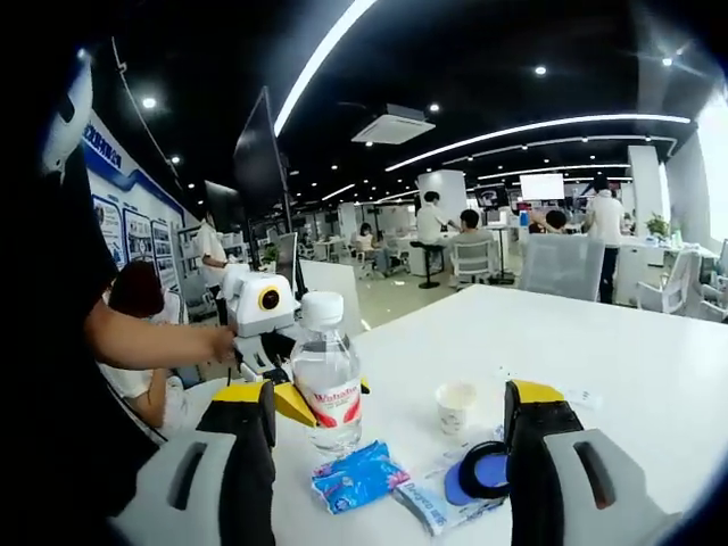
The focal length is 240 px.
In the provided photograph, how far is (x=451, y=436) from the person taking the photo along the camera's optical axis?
361 millimetres

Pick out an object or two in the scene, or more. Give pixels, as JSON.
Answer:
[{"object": "desk", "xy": [592, 375]}]

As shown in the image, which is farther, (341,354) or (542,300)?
(542,300)

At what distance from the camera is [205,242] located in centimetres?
211.5

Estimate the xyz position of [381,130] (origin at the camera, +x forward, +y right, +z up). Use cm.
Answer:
(312.2, -6.2, 220.9)

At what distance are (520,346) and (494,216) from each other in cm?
350.6

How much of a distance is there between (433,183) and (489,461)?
6001 millimetres

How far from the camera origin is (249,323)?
21.6cm

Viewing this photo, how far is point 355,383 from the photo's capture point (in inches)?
6.75

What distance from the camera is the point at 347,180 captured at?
5.698 meters

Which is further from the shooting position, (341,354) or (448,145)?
(448,145)

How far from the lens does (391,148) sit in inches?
180.24

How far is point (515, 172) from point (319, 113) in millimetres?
4872

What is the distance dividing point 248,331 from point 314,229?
573.3 centimetres

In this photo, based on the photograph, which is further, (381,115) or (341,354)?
(381,115)

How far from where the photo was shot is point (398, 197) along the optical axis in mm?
5750

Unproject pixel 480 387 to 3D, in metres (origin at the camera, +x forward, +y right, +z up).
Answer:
(0.479, 0.215, -0.248)

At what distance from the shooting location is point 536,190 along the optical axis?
2.630 meters
